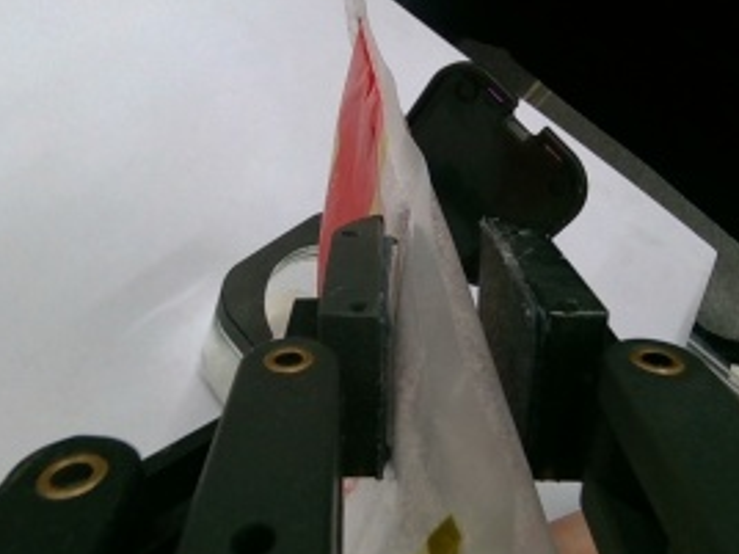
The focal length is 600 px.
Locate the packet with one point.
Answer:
(398, 288)

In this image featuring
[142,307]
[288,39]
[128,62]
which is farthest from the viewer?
[288,39]

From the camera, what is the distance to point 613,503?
74 mm

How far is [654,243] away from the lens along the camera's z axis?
43.6 cm

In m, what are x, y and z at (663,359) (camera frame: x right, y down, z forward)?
(0.038, 0.011, 0.076)

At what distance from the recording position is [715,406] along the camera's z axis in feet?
0.22

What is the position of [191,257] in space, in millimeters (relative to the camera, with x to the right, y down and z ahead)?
(-93, -10, 314)

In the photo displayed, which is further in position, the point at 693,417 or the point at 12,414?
the point at 12,414

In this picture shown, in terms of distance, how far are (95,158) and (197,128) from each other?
60 mm

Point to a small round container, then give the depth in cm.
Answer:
[274, 293], 23.5 cm

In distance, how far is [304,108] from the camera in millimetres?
386

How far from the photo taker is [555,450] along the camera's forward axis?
3.26 inches

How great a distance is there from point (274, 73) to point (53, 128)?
0.14 meters

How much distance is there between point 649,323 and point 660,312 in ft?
0.05

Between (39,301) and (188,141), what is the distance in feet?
0.40

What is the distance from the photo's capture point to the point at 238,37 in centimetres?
39.5

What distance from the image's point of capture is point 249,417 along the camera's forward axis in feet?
0.22

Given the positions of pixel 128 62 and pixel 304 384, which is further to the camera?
pixel 128 62

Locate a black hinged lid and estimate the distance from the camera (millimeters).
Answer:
(494,158), 219 millimeters

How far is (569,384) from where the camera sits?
0.263 ft
